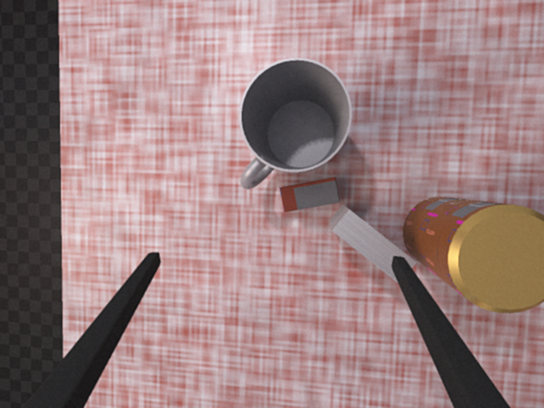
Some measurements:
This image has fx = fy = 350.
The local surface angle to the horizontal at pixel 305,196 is 0°.
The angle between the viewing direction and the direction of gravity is 8°.
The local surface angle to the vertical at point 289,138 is 90°.
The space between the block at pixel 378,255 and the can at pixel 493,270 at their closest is 0.006 m.
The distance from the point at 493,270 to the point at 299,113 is 0.203 m.
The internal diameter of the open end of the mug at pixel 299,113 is 0.074 m.
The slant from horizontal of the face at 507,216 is 2°.
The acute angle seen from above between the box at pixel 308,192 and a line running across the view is 11°.
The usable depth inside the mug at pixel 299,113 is 0.093 m.
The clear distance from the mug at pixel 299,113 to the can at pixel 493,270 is 0.086 m.
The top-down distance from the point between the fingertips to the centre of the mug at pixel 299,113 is 0.075 m.
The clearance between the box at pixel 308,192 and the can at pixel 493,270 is 0.063 m.
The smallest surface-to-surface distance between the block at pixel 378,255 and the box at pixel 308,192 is 0.005 m.
